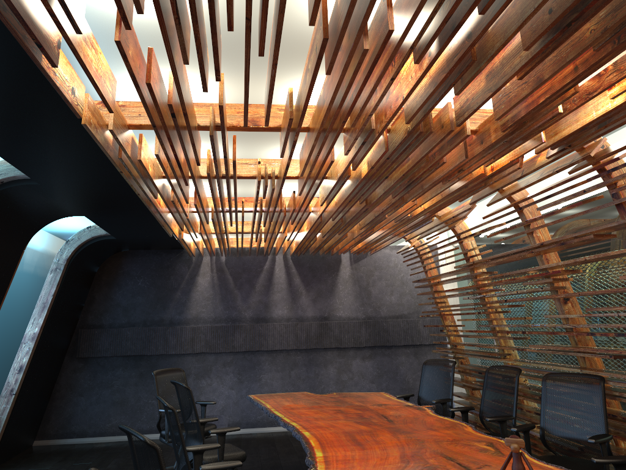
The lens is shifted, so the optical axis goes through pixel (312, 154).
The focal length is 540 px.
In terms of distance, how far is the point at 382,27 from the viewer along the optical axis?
7.96ft

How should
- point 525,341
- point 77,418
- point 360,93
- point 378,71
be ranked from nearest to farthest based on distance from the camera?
point 378,71 < point 360,93 < point 525,341 < point 77,418

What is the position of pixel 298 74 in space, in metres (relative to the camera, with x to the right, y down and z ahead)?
(-0.12, -0.62, 4.16)

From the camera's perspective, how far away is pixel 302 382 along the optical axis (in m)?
9.29

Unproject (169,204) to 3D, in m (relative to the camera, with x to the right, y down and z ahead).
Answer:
(-1.49, 0.52, 5.59)

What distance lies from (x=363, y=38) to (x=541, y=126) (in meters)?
1.76

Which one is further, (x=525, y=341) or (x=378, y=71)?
(x=525, y=341)

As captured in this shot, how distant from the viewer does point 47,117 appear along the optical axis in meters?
3.47

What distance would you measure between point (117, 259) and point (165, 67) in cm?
651

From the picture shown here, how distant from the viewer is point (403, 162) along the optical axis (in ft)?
15.2

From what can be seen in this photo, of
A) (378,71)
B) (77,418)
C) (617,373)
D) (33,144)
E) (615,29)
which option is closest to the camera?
(615,29)

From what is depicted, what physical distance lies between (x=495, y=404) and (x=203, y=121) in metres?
4.24

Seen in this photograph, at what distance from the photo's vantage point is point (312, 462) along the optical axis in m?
3.61

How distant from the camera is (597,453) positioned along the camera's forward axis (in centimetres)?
438

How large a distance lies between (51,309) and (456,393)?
6130 millimetres

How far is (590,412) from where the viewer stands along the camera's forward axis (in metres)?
4.47

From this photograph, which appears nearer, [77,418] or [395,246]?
[77,418]

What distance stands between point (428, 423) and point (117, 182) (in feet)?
11.9

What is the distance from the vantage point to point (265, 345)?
937 cm

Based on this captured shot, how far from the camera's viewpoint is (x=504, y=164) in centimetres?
441

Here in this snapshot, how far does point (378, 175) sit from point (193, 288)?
6.00 meters

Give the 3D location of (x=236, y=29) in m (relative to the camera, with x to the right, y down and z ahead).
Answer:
(-0.50, -0.82, 3.51)

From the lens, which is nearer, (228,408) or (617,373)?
(617,373)
